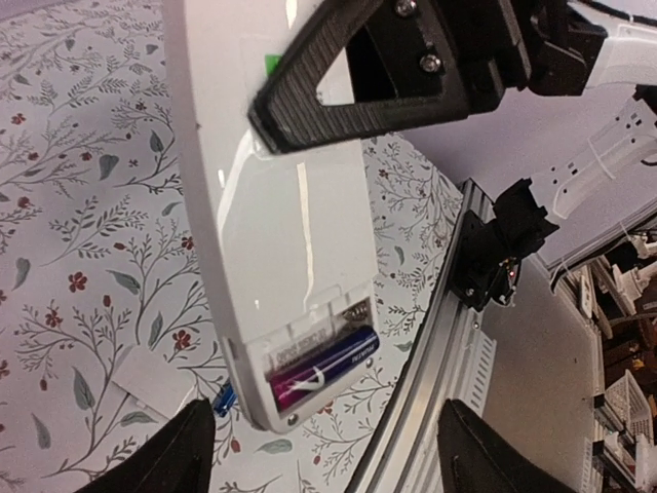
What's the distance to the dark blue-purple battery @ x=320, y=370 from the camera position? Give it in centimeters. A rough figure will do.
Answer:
10
